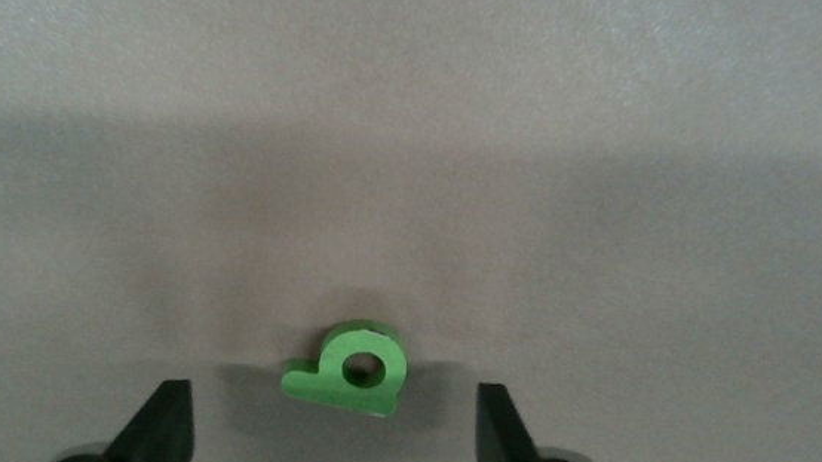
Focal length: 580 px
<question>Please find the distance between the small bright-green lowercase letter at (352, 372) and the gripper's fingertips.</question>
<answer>1.7cm, roughly.</answer>
